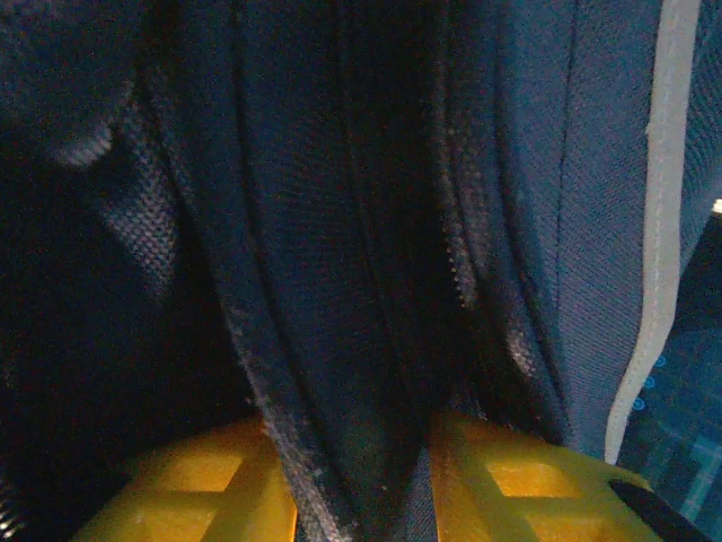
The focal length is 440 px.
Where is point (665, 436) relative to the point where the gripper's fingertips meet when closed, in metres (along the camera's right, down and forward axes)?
(0.452, 0.213, 0.555)

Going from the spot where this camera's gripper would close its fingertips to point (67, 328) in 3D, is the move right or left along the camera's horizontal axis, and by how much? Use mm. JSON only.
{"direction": "left", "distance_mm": 43}

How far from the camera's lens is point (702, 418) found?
2.074 feet

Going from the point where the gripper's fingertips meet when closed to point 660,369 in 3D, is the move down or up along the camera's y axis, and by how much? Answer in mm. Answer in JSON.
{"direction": "down", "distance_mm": 120}

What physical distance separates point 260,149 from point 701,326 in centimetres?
80.9

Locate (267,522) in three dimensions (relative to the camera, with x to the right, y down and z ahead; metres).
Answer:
(-0.013, 0.036, 0.063)

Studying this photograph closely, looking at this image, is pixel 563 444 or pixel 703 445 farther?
pixel 703 445

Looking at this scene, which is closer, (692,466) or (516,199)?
(516,199)

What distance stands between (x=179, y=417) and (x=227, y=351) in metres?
0.013

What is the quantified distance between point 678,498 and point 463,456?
2.509 feet

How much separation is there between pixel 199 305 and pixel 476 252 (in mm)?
46

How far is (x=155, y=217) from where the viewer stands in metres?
0.063

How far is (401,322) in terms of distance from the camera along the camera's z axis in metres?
0.084

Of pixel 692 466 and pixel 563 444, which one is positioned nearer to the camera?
pixel 563 444

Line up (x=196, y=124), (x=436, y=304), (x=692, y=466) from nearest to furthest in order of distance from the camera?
1. (x=196, y=124)
2. (x=436, y=304)
3. (x=692, y=466)

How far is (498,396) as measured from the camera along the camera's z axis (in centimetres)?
8.4

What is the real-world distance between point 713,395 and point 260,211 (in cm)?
80.0

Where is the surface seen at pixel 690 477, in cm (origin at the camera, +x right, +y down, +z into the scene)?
(47.1, 29.5, 62.1)

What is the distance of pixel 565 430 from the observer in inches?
3.08

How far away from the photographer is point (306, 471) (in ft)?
0.229

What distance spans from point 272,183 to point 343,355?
0.032 m

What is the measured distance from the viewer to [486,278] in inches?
2.96

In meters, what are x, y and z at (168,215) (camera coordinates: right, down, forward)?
(-0.027, -0.008, 0.063)

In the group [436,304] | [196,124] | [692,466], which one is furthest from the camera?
[692,466]

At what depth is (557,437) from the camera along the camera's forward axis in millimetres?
78

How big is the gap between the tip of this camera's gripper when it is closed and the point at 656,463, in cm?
74.7

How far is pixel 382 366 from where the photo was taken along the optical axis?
83 mm
